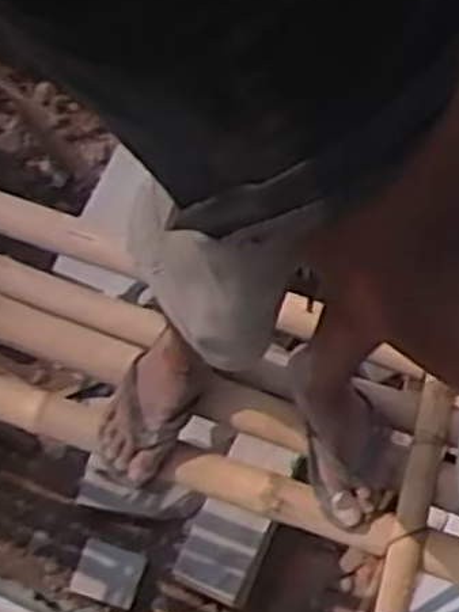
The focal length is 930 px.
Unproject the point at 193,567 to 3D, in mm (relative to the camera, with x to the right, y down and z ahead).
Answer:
(-105, 767, 2705)

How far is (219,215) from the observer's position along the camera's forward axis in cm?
25.8

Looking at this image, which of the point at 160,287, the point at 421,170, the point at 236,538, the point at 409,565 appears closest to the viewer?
the point at 421,170

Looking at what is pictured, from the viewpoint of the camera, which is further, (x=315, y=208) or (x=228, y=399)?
(x=228, y=399)

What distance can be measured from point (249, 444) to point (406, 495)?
1.74 metres

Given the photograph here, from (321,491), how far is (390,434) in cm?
12.0

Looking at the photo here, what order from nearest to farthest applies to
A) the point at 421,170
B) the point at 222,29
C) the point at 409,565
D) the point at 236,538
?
1. the point at 222,29
2. the point at 421,170
3. the point at 409,565
4. the point at 236,538

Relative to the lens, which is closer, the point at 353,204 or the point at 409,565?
the point at 353,204

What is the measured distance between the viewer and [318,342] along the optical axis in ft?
3.84

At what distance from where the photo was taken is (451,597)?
2414 mm

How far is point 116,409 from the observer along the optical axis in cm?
122.3

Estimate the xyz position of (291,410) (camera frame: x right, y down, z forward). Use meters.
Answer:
(0.085, 0.143, 1.263)

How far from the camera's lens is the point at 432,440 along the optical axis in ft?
4.10

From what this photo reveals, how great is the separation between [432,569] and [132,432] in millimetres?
430

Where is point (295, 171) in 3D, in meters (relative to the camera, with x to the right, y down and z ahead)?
(0.016, -0.033, 0.229)

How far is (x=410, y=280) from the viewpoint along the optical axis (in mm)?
249

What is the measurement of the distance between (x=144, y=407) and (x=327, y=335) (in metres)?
0.26

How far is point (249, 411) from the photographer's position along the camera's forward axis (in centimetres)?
127.6

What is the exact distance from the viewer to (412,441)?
123.7 centimetres

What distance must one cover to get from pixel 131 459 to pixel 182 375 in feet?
0.42

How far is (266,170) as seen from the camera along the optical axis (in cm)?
23.3

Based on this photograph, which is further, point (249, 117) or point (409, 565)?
point (409, 565)

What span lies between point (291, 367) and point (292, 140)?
1068 millimetres
